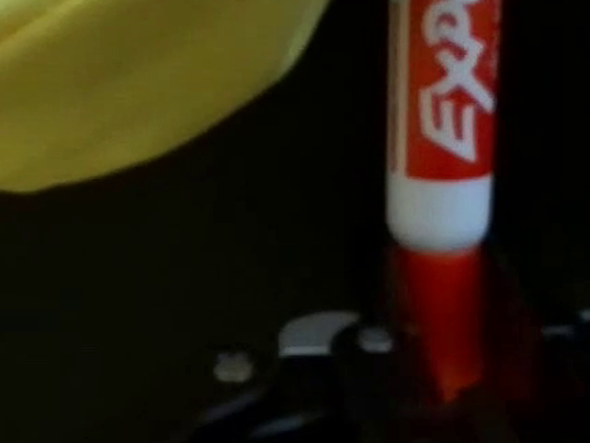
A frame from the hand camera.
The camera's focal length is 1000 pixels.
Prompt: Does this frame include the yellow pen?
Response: no

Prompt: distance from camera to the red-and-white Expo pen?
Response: In camera coordinates, the red-and-white Expo pen has a depth of 153 mm.

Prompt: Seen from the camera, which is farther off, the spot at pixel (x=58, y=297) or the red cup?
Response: I can't spot any red cup.

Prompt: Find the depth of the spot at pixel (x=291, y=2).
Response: The camera depth at the spot at pixel (x=291, y=2) is 138 mm.

